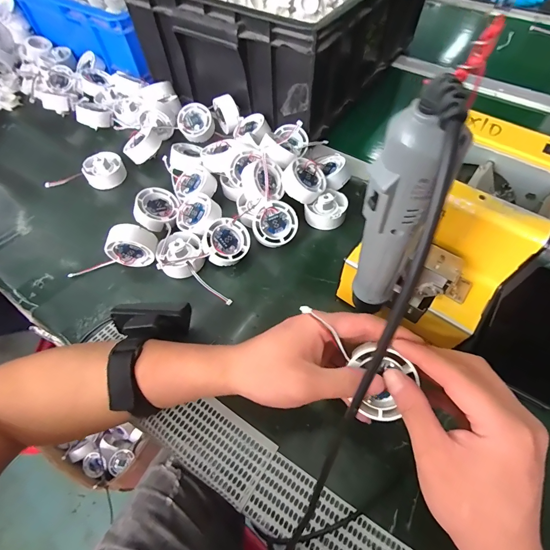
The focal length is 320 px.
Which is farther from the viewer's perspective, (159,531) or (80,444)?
(80,444)

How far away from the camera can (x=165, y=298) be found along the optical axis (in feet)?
1.277

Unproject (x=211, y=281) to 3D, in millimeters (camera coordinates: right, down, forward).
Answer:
(-78, 7, 394)

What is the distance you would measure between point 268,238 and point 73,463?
0.751m

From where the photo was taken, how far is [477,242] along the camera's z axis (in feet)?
0.868

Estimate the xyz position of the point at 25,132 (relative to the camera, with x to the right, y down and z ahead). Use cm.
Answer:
(-44.7, -25.5, 57.5)

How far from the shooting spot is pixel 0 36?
25.26 inches

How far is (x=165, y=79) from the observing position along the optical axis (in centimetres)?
55.7

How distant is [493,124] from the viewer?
291mm

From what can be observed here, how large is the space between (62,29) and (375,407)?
0.914 metres

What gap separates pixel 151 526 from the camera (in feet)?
1.375

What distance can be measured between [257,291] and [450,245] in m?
0.207

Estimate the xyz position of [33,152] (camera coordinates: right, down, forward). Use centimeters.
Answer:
(-43.5, -22.0, 57.9)

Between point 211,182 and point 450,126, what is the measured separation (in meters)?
0.363

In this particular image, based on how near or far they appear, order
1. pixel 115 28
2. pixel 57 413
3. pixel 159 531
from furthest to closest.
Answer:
pixel 115 28, pixel 159 531, pixel 57 413

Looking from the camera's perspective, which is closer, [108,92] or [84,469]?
[108,92]

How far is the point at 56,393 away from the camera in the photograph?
265 mm

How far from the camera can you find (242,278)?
392mm

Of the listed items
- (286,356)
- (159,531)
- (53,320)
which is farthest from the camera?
(159,531)

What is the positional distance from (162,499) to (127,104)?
0.611 metres

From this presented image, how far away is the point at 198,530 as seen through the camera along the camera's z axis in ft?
1.391

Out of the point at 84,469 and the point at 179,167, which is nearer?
the point at 179,167

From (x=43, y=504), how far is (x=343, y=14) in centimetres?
126.8
